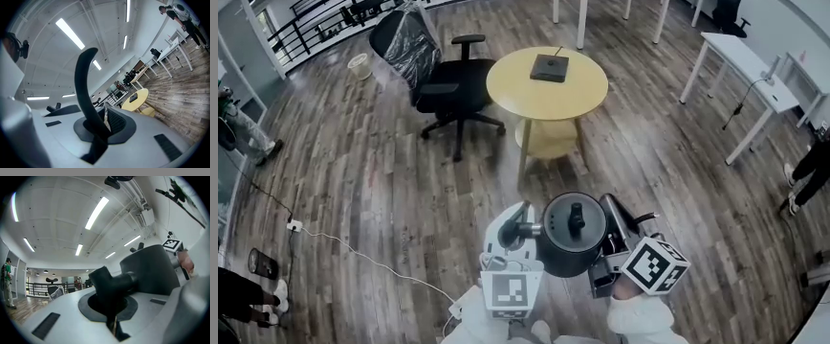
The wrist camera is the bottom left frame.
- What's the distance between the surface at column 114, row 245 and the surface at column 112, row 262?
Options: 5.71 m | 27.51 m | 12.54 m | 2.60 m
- 2.60 m
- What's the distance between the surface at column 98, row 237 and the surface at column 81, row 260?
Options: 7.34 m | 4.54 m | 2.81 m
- 2.81 m
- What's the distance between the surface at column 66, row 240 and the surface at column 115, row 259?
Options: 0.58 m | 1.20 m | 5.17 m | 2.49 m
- 5.17 m
